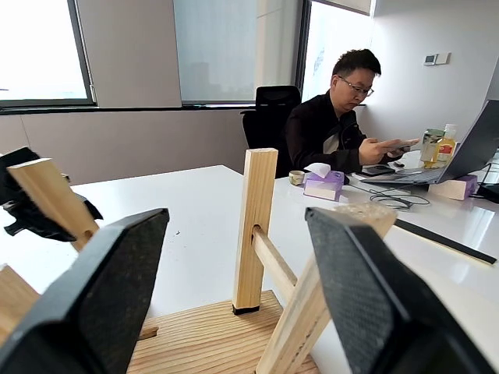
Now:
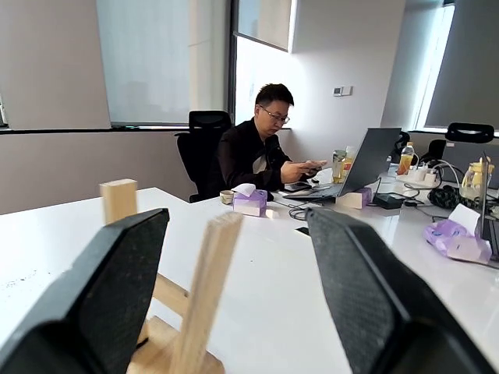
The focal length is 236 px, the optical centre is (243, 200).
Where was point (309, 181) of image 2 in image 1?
[391, 164]
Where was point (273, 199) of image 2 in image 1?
[348, 182]
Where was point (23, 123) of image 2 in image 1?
[108, 102]
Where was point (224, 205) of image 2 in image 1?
[293, 186]
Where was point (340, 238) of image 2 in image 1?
on the gripper
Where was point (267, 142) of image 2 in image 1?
[343, 118]
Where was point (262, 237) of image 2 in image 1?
hidden
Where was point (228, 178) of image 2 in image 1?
[296, 158]
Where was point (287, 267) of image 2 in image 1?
hidden
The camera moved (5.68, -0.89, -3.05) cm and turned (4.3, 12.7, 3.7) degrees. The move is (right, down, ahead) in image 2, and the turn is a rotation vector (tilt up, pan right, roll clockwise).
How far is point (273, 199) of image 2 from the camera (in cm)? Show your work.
Match in image 1: (348, 182)
Lens distortion: small
Without the rotation = (348, 182) rotated by (-4.3, -12.7, -3.7) degrees = (289, 196)
Shift in x = 289 - 273 = 16 px
Pixels from centre = 289 - 243 = 46 px
Depth = (focal length * move right - pixels from centre * move ahead) / shift = (236 * 5.68 - 46 * (-3.05)) / 16 = (1340.48 - (-140.3)) / 16 = 1480.78 / 16 = 92.5 cm
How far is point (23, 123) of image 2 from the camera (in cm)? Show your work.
Match in image 1: (108, 102)
Lens distortion: small
Without the rotation = (108, 102) rotated by (-4.3, -12.7, -3.7) degrees = (26, 119)
Shift in y = 119 - 123 = -4 px, too small to triangulate
Estimated depth ~ 114.7 cm
